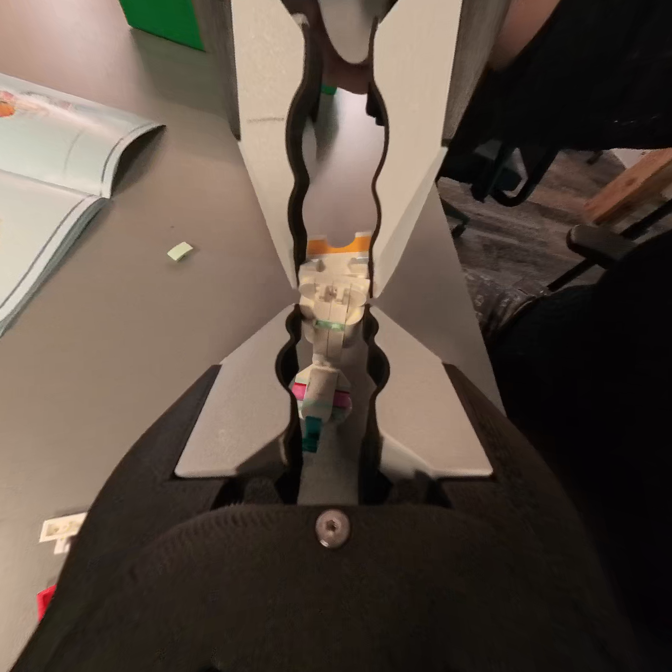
The picture puts point column 435, row 242 at a depth of 308 millimeters.
Between point column 161, row 429 and point column 631, row 427, the one that comes first in depth is point column 161, row 429.
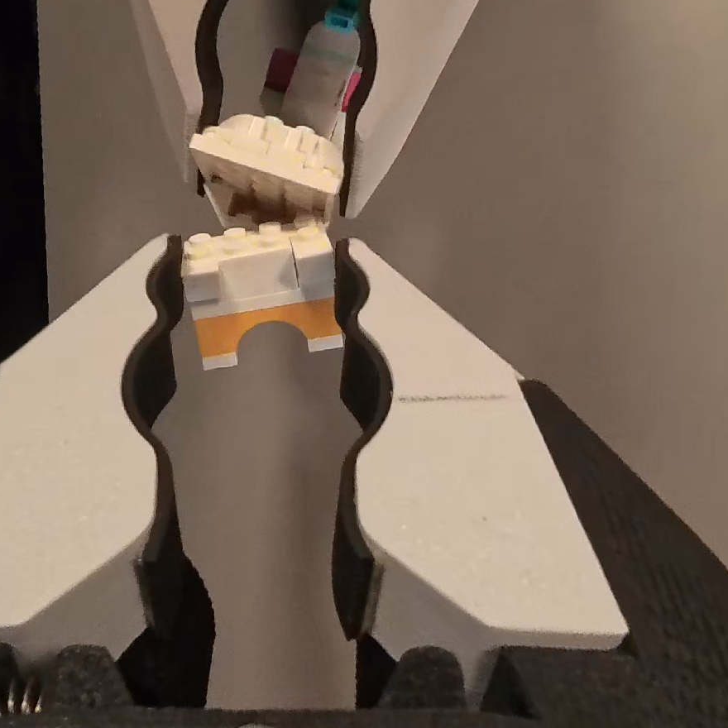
The picture puts point column 343, row 40 at a depth of 181 millimeters.
Between point column 207, row 148 and point column 712, row 452, the one that comes first in depth is point column 207, row 148.
